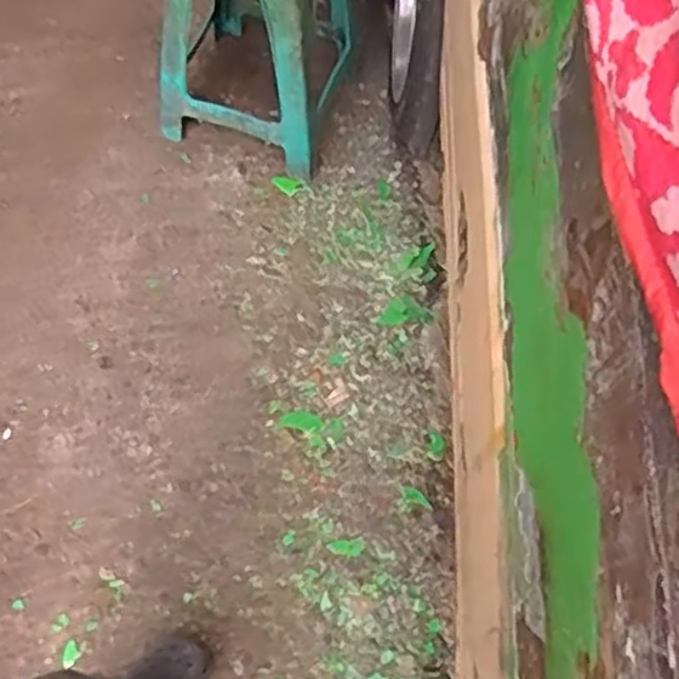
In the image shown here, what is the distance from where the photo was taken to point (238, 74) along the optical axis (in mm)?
1670

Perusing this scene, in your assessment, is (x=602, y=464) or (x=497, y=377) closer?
(x=602, y=464)

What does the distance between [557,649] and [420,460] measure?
80.9 centimetres

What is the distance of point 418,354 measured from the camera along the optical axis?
1.50m

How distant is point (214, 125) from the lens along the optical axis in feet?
5.36

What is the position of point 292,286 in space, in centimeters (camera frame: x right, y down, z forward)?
(-8.7, -9.8, 154.0)

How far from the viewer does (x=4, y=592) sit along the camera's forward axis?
1.29m

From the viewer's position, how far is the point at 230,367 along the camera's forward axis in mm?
1469

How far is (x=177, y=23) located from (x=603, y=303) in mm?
1127

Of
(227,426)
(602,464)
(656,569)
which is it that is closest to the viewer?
(656,569)

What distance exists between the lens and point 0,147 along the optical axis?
1665 millimetres

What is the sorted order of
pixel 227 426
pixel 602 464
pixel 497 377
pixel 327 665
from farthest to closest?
pixel 227 426 → pixel 327 665 → pixel 497 377 → pixel 602 464

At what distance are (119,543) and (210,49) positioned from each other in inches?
42.21

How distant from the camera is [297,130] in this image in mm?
1564

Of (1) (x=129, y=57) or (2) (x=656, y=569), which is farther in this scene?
(1) (x=129, y=57)

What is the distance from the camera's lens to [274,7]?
1331 millimetres

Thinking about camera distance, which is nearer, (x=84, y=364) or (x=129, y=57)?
(x=84, y=364)

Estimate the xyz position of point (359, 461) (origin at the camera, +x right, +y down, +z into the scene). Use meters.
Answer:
(0.033, 0.206, 1.404)

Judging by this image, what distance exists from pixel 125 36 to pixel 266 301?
72.0cm

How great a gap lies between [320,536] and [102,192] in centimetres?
80.8

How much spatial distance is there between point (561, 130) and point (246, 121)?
1.02 metres

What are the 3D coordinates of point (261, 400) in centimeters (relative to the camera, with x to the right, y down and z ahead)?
(-13.6, 10.6, 143.8)

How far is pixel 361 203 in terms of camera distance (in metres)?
1.64
